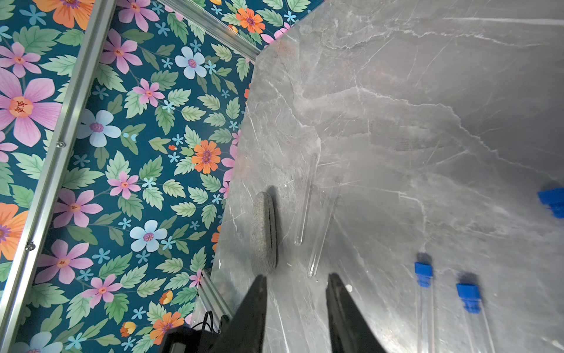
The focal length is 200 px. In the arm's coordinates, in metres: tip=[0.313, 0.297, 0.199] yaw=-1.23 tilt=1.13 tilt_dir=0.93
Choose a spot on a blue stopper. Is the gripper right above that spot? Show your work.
Blue stopper: pixel (468, 291)
Where the gripper would land: (424, 271)
Offset right in the picture: about 0.032 m
Offset up in the picture: about -0.015 m
Picture right, in the arm's axes = (cos(yaw), sin(yaw)) = (cos(-1.23), sin(-1.23)) = (0.334, -0.942)
Picture up, in the arm's axes = (-sin(yaw), cos(yaw)) = (0.942, 0.334)
Move = offset right * picture right + offset up * picture up = 0.032 * (0.334, -0.942) + (-0.015) * (0.942, 0.334) = (-0.003, -0.035) m
Goal = tip + move = (0.313, 0.297) + (-0.003, -0.035) = (0.310, 0.262) m
Length of the move = sqrt((-0.003)^2 + (-0.035)^2) = 0.035 m
Lined up (within 0.02 m)? 0.035 >= 0.02, so no
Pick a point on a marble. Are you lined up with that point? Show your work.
Marble: pixel (418, 90)
Where the gripper would land: (424, 271)
Offset right in the picture: about 0.035 m (measured in the arm's xy plane; from this camera angle, the point appears left of the landing spot)
Offset up in the picture: about 0.198 m
Picture right, in the arm's axes = (cos(yaw), sin(yaw)) = (cos(-1.23), sin(-1.23)) = (0.334, -0.942)
Picture up, in the arm's axes = (-sin(yaw), cos(yaw)) = (0.942, 0.334)
Move = offset right * picture right + offset up * picture up = 0.035 * (0.334, -0.942) + 0.198 * (0.942, 0.334) = (0.198, 0.033) m
Goal = tip + move = (0.313, 0.297) + (0.198, 0.033) = (0.511, 0.330) m
Length of the move = sqrt(0.198^2 + 0.033^2) = 0.201 m
Lined up (within 0.02 m)? 0.201 >= 0.02, so no
